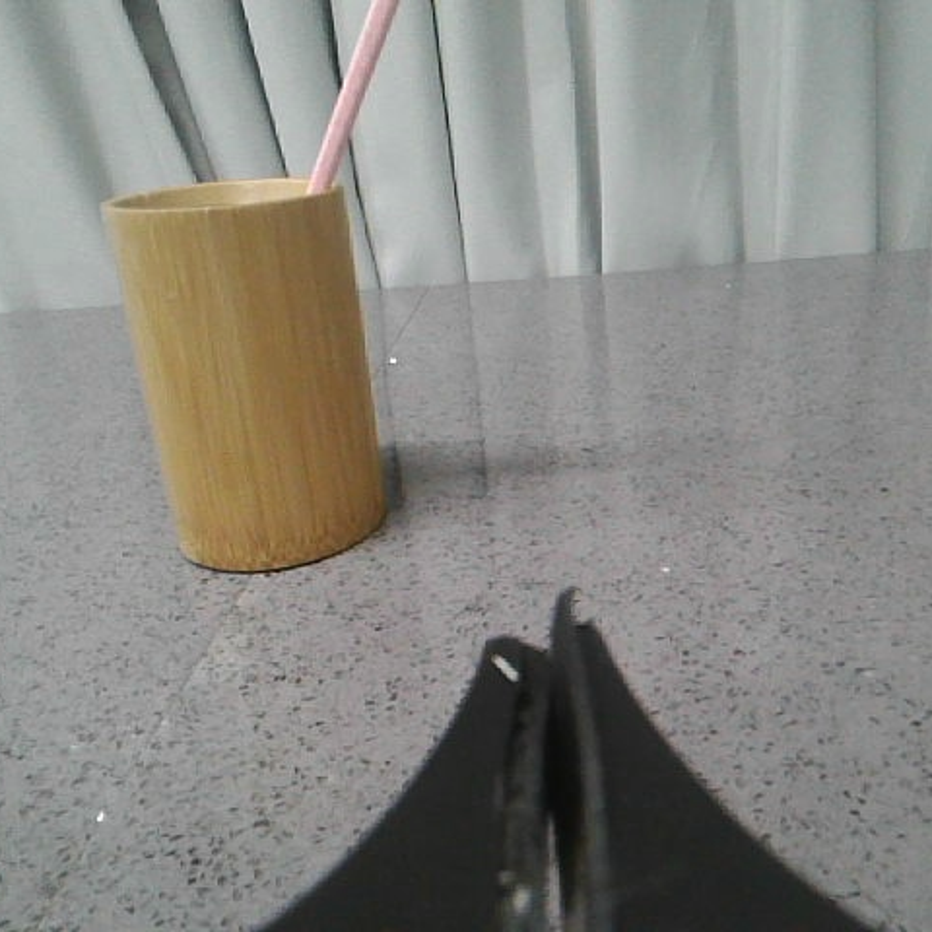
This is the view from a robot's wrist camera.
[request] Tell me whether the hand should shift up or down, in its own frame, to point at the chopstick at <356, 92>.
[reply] up
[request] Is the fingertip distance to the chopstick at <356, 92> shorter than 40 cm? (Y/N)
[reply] Y
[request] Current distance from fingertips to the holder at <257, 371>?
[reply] 23.3 cm
